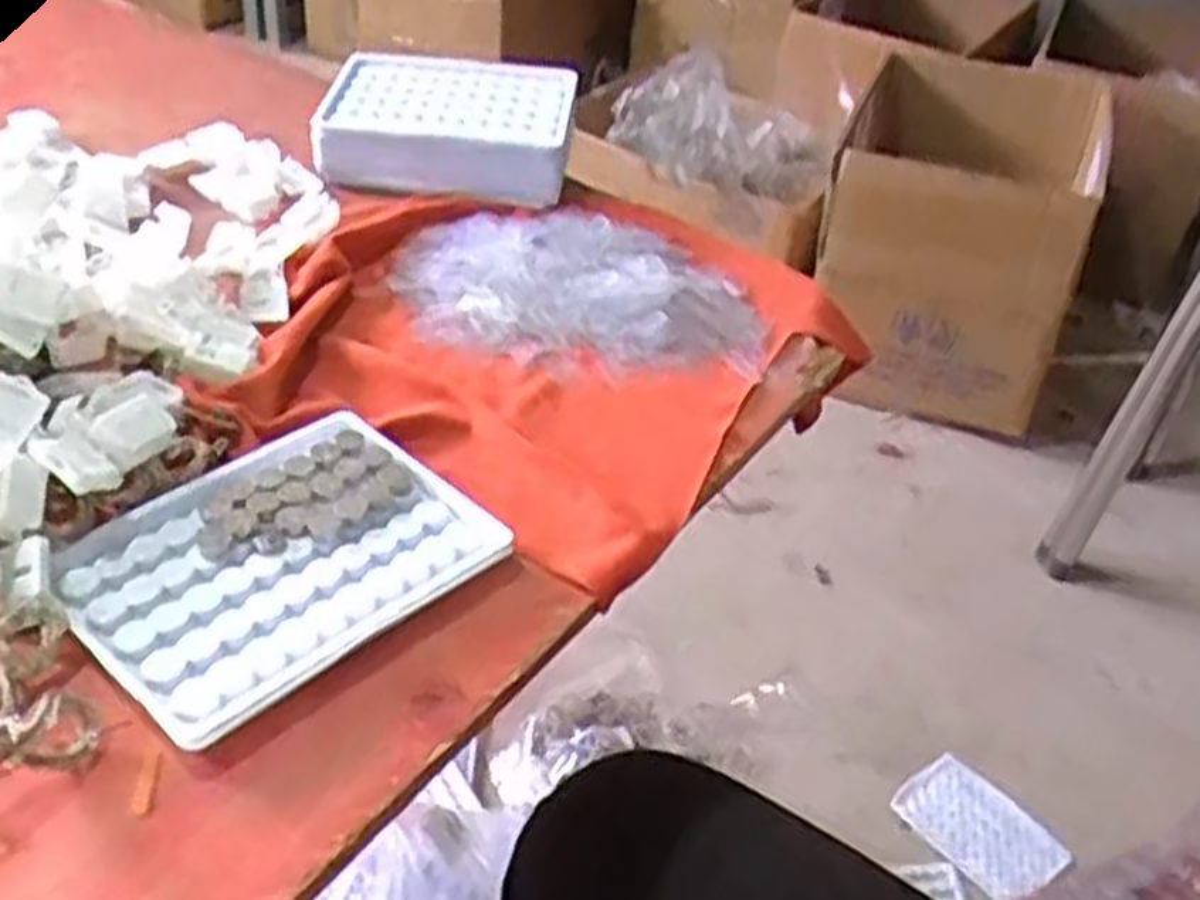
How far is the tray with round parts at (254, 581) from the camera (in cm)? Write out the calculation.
Edge pixels: (106, 673), (429, 469)
Physical size: about 13.0 cm
Size in pixels = sqrt((429 - 106)^2 + (673 - 469)^2) = 382 px
Focal length: about 1140 px
Depth = focal length * physical size / size in pixels = 1140 * 13.0 / 382 = 38.8 cm
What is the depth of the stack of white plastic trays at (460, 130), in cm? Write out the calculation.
Edge pixels: (313, 114), (570, 143)
Physical size: about 14.6 cm
Size in pixels = sqrt((570 - 313)^2 + (143 - 114)^2) = 259 px
Depth = focal length * physical size / size in pixels = 1140 * 14.6 / 259 = 64.3 cm
